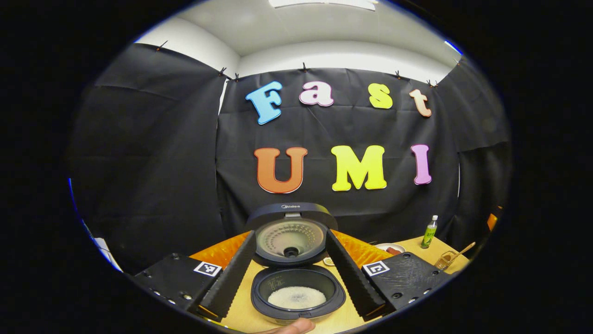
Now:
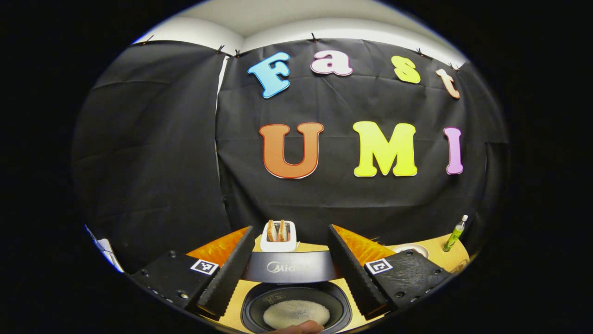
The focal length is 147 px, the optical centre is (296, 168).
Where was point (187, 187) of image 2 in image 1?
[188, 198]
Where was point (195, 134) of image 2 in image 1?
[198, 151]
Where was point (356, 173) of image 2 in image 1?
[333, 188]
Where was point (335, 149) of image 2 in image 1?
[316, 168]
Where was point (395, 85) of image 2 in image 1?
[369, 112]
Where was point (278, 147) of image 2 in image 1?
[270, 167]
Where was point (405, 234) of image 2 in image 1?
[381, 237]
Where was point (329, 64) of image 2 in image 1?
[314, 95]
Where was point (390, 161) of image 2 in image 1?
[362, 177]
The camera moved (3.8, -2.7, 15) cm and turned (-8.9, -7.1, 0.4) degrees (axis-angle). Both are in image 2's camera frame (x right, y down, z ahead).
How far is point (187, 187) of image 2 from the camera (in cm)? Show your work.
Match in image 1: (188, 198)
Lens distortion: too large to triangulate
Estimated depth ≈ 60.6 cm
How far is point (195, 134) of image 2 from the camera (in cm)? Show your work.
Match in image 1: (198, 151)
Lens distortion: too large to triangulate
Estimated depth ≈ 63.5 cm
